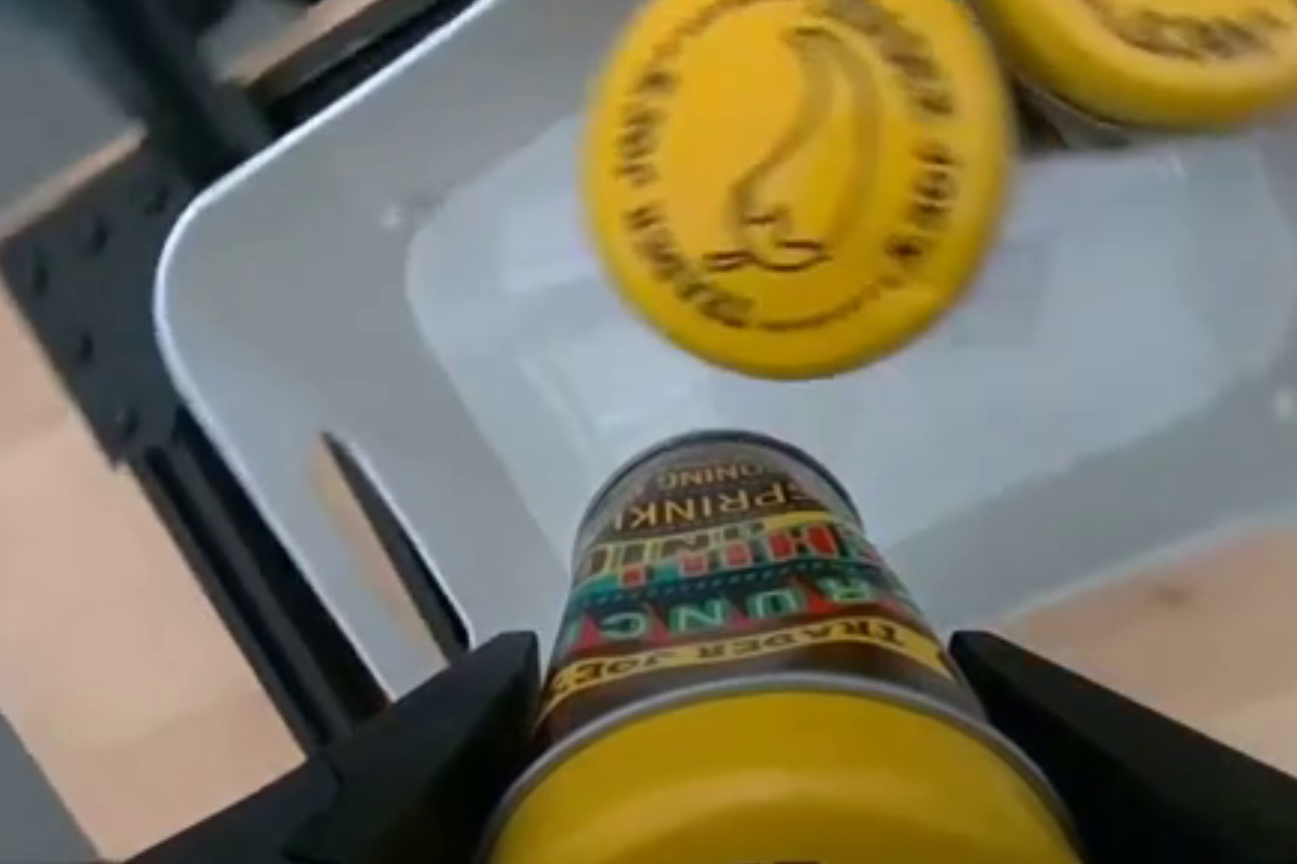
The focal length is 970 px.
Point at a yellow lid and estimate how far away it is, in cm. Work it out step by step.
Location: (799, 139)
Opposite edges: (584, 174), (1005, 174)
Apparent span = 1005 - 584 = 421 px
Actual span ≈ 4.7 cm
Depth = focal length * actual span / apparent span = 970 * 4.7 / 421 = 10.8 cm
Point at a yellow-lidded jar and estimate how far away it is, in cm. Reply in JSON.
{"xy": [1158, 49], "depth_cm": 9.8}
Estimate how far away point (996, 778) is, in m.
0.065
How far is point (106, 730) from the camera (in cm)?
29.9
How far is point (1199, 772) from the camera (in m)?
0.070
